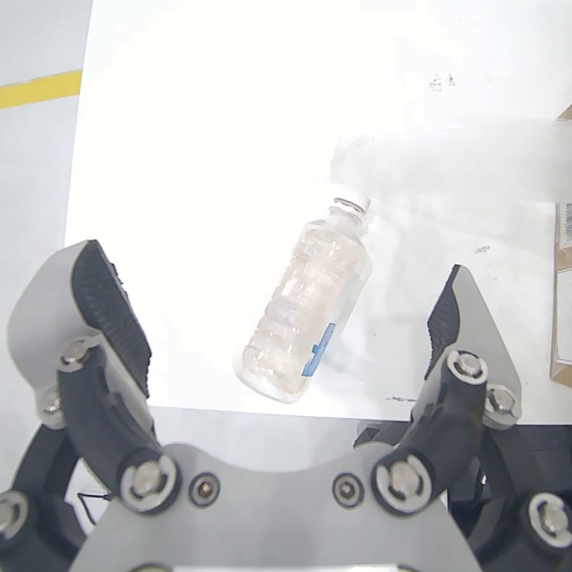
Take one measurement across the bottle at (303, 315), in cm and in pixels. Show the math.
Real span ≈ 17.8 cm
Endpoints: (264, 395), (363, 196)
Span in pixels = √((363 - 264)² + (395 - 196)²) = 222 px
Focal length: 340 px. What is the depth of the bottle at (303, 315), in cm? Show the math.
Distance = focal length · real span / span in pixels = 340 · 17.8 / 222 = 27.3 cm
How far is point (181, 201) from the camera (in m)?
0.359
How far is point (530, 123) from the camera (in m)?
0.304
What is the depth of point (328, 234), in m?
0.269
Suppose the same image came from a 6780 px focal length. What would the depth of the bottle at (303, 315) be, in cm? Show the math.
Distance = focal length · real span / span in pixels = 6780 · 17.8 / 222 = 543.6 cm
